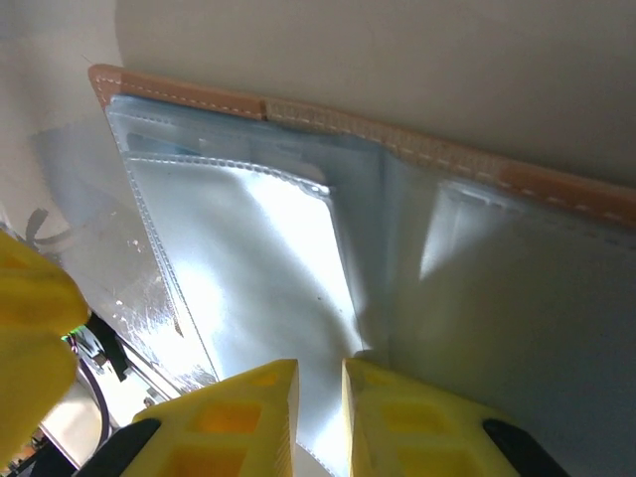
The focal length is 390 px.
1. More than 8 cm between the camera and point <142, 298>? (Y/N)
Y.
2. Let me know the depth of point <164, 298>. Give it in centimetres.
Around 16.9 cm.
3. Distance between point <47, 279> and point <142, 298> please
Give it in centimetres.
Around 10.3 cm.
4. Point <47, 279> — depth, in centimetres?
Around 9.1 cm.
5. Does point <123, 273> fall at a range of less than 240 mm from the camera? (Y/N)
Y.
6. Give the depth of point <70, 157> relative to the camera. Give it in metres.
Around 0.153 m.
